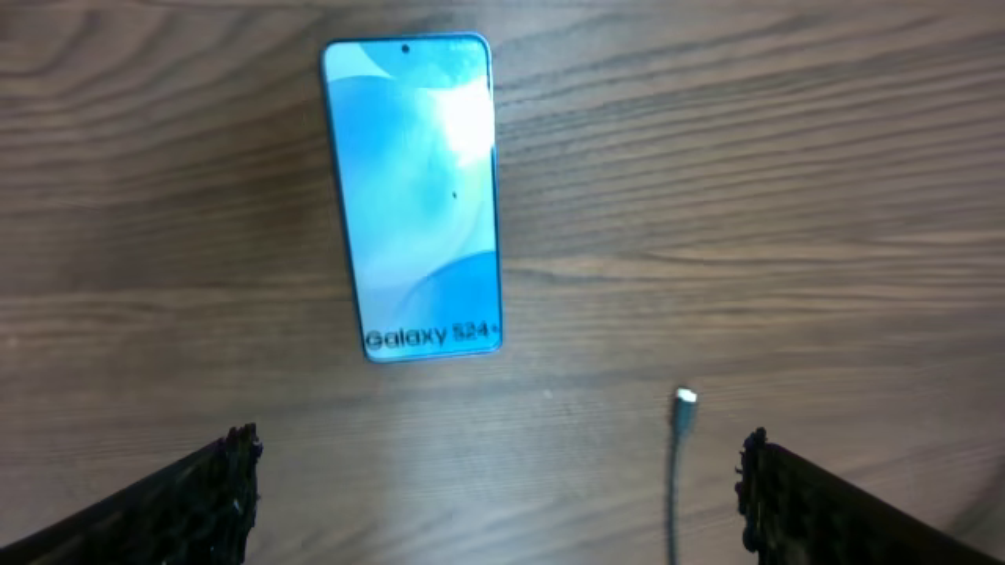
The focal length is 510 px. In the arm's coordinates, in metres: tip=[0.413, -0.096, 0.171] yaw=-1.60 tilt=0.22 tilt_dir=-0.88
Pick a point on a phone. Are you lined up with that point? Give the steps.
Phone: at (412, 198)
Going straight down, the gripper lands at: (446, 246)
Error right in the image ≈ -0.016 m
Error up in the image ≈ 0.024 m
Image right, in the arm's axes = (cos(yaw), sin(yaw)) = (cos(-1.60), sin(-1.60)) = (-0.029, -1.000)
Image up, in the arm's axes = (-sin(yaw), cos(yaw)) = (1.000, -0.029)
Move = error right · image right + error up · image up = -0.016 · (-0.029, -1.000) + 0.024 · (1.000, -0.029) = (0.024, 0.015) m
Target = tip + move = (0.413, -0.096) + (0.024, 0.015) = (0.437, -0.081) m
Distance to move = √(0.024² + 0.015²) = 0.028 m
Lined up (within 0.02 m)? 0.028 ≥ 0.02, so no
